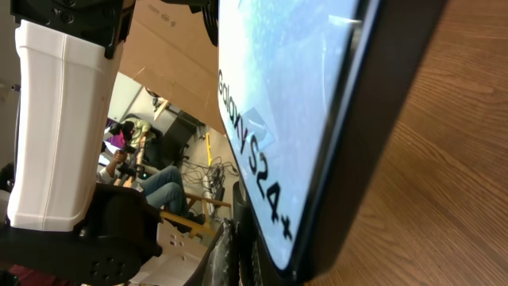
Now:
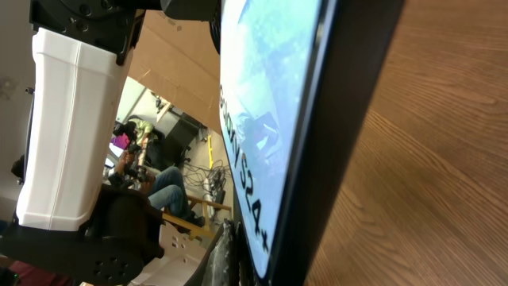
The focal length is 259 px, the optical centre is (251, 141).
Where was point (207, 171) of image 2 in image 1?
[206, 169]
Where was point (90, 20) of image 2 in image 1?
[74, 11]
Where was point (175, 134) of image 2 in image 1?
[172, 132]
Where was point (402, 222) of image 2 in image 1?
[402, 214]
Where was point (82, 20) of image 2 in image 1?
[67, 11]
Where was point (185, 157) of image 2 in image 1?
[183, 155]
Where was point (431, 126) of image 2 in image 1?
[429, 117]
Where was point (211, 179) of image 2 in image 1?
[210, 176]
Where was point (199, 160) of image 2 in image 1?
[198, 158]
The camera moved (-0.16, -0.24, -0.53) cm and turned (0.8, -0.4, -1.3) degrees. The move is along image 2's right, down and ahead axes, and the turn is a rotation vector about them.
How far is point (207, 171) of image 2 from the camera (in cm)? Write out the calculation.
Same point in image 1: (206, 169)
Lens distortion: small
Corrected for the turn = (206, 169) rotated by (-0.8, 0.4, 1.3) degrees = (207, 172)
Shift in y = 172 - 171 = 1 px, too small to triangulate
Depth: about 348.7 cm
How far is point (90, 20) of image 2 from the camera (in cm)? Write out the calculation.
Same point in image 1: (74, 11)
Lens distortion: small
Corrected for the turn = (74, 11) rotated by (-0.8, 0.4, 1.3) degrees = (81, 12)
Shift in x = 81 - 90 = -9 px, too small to triangulate
Depth: about 17.0 cm
